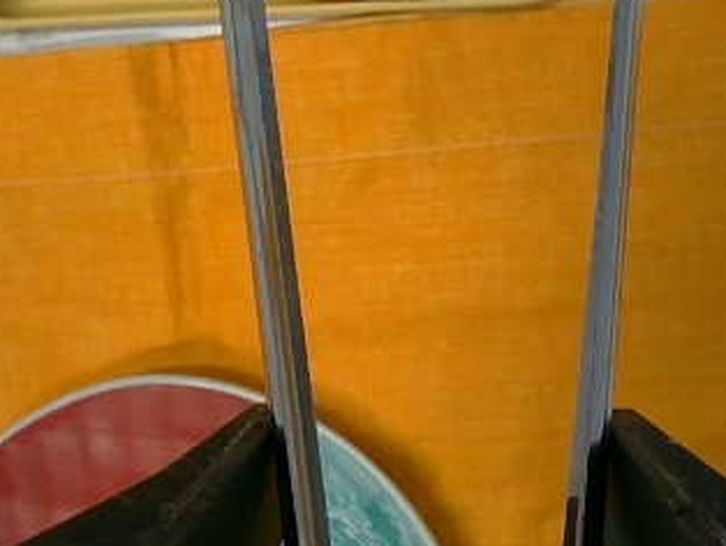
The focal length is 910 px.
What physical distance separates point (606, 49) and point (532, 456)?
14.6 cm

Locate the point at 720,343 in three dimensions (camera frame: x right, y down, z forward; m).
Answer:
(0.126, 0.025, 0.311)

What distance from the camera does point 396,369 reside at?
0.334 meters

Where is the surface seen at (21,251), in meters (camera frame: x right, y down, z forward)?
(-0.131, -0.008, 0.364)

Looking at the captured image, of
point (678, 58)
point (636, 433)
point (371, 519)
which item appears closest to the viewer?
point (636, 433)

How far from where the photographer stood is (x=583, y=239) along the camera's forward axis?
1.040 feet

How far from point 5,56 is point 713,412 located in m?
0.292

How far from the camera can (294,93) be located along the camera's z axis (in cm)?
33.2

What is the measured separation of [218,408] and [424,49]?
5.78 inches

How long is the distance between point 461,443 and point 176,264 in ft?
0.411

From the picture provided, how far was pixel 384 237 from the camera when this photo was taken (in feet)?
1.087

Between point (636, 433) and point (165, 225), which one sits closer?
point (636, 433)

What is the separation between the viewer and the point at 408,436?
13.17 inches

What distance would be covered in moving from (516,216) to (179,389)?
0.445ft

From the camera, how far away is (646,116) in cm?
30.7

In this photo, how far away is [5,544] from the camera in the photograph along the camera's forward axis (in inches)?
14.47

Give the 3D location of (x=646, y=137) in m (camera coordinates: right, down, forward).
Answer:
(0.098, -0.047, 0.308)

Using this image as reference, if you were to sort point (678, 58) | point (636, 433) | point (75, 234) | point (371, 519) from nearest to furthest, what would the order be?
point (636, 433), point (678, 58), point (371, 519), point (75, 234)

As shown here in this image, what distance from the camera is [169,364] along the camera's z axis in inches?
13.92

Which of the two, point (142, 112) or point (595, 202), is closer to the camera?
point (595, 202)

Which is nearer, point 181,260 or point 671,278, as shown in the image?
point 671,278

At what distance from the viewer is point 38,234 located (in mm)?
361

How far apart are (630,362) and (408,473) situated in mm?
91
